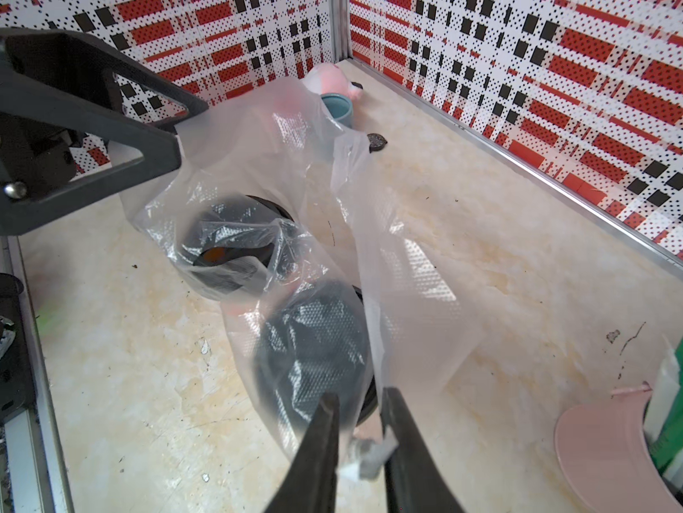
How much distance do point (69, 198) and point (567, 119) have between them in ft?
2.035

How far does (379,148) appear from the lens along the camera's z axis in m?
0.537

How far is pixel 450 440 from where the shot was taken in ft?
0.981

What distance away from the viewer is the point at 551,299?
371mm

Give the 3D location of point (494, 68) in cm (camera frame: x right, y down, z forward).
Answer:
(27.9, -31.8, 50.1)

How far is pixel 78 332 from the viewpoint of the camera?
15.25 inches

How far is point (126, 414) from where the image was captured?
0.334 m

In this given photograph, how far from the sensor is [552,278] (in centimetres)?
38.6

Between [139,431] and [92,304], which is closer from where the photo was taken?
[139,431]

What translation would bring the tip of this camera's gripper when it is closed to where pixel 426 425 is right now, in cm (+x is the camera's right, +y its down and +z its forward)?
(8.7, 12.1, 21.3)

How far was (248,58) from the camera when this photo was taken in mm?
646

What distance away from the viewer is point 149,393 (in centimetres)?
34.4

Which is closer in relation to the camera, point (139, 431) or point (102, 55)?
point (102, 55)

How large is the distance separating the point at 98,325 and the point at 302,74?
0.672m

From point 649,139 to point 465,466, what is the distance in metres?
0.482

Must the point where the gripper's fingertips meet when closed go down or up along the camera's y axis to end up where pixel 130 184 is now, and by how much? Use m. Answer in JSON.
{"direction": "up", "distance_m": 0.083}

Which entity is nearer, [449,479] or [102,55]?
[102,55]

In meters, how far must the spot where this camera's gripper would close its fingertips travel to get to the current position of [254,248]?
0.111

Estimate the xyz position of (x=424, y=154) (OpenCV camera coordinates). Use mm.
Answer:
(158, -179, 527)

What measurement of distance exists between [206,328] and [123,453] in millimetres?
136

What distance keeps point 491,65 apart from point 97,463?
2.504 feet

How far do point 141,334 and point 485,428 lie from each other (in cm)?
42.5

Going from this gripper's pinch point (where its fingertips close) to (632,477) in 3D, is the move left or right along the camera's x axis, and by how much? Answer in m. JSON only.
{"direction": "right", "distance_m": 0.211}

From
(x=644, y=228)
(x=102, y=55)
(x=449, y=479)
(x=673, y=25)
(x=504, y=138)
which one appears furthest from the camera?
(x=504, y=138)

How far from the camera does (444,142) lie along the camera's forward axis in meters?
0.541

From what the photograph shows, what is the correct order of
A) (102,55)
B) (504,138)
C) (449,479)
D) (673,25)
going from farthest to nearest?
1. (504,138)
2. (673,25)
3. (449,479)
4. (102,55)

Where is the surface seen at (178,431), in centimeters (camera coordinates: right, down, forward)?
(-17.5, 17.6, 32.1)
